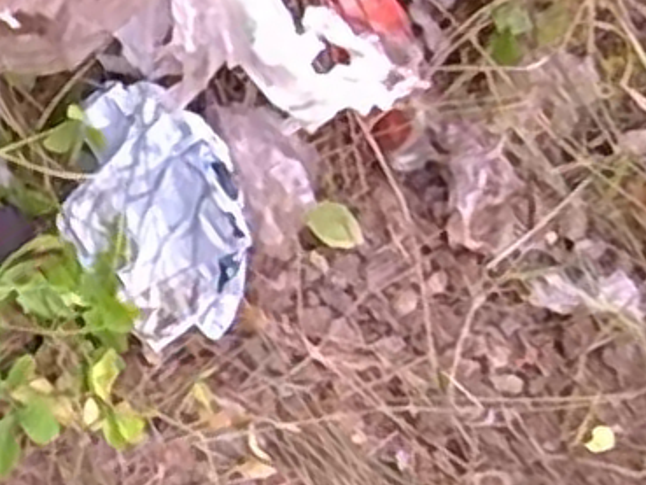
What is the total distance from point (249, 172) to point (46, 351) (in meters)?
0.215

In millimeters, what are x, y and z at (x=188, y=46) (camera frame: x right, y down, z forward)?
(-99, -144, 826)

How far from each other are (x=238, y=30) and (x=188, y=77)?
8.0cm

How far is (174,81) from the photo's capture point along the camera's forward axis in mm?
892

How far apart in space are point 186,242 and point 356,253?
159mm

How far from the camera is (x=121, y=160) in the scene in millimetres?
903

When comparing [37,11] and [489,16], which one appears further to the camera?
[489,16]

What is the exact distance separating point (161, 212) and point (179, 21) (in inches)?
6.19

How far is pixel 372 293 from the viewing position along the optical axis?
97.3 centimetres

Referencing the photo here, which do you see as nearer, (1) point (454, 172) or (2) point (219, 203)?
(2) point (219, 203)

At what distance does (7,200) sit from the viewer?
938mm

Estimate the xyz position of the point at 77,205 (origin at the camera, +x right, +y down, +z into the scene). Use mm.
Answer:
(-199, -30, 910)

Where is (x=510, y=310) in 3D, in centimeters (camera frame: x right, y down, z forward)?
(16.3, 6.0, 100.6)

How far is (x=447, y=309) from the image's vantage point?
985 millimetres

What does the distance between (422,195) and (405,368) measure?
0.154 m

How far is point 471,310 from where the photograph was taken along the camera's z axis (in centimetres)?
99.1

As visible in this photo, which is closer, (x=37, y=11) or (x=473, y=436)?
(x=37, y=11)

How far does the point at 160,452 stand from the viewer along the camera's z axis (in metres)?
0.900

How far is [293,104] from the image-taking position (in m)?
0.849

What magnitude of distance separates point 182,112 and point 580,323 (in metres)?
0.399

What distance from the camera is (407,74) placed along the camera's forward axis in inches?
35.91
